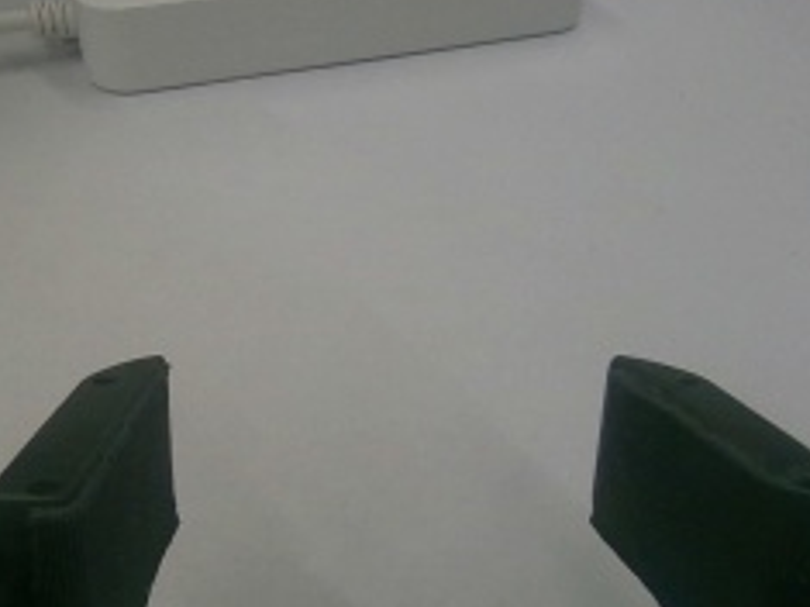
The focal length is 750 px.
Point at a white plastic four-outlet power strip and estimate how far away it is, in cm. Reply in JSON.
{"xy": [194, 15], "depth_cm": 25.5}
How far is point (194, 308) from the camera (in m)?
0.193
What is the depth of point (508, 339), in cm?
18.7
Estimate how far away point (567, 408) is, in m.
0.172
